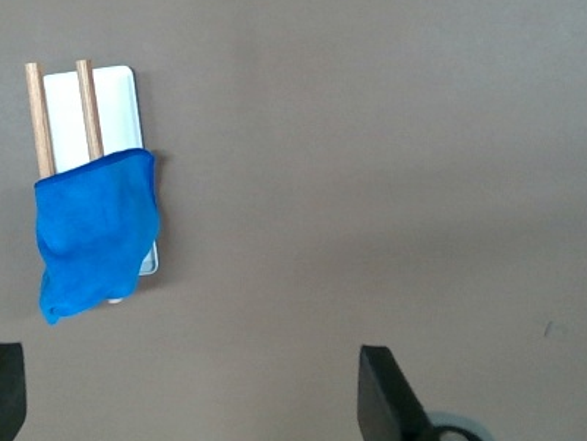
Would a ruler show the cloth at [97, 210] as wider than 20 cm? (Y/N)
N
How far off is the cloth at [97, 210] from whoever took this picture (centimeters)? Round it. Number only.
56
